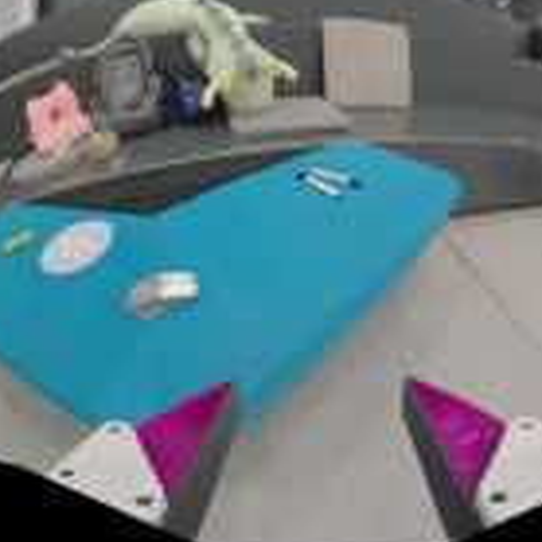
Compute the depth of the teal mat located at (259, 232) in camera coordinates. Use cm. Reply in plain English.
Measured from the camera, the teal mat located at (259, 232) is 69.4 cm away.
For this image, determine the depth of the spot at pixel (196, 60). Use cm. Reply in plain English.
The spot at pixel (196, 60) has a depth from the camera of 126.0 cm.
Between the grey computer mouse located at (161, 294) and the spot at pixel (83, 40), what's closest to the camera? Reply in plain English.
Depth-wise, of the grey computer mouse located at (161, 294) and the spot at pixel (83, 40), the nearer is the grey computer mouse located at (161, 294).
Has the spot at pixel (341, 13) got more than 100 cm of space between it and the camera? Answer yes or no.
Yes
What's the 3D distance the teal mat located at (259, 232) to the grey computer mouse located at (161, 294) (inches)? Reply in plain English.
As the crow flies, the teal mat located at (259, 232) to the grey computer mouse located at (161, 294) is 10.1 in.
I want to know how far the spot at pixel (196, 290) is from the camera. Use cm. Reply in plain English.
The depth of the spot at pixel (196, 290) is 54.6 cm.
